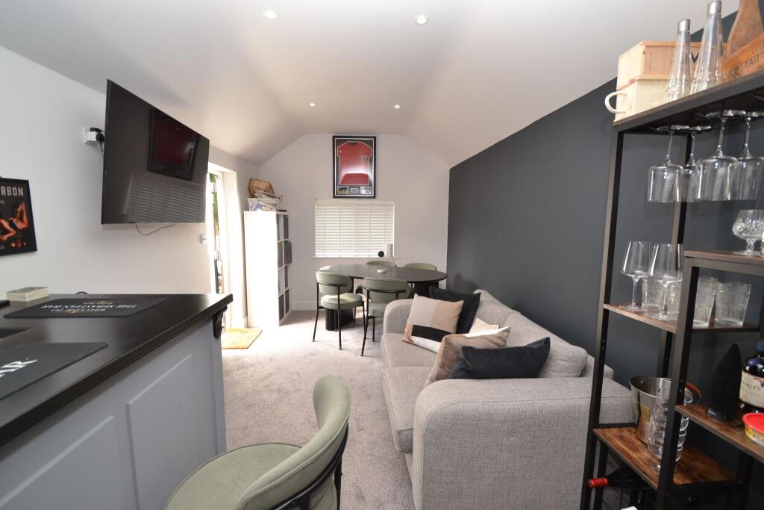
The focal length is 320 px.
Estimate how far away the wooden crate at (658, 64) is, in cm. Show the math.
Edges: (617, 67), (699, 51)
Physical size ≈ 29.9 cm
Size in pixels = √((699 − 617)² + (67 − 51)²) = 84 px
Depth = focal length × physical size / size in pixels = 320 × 29.9 / 84 = 113.9 cm
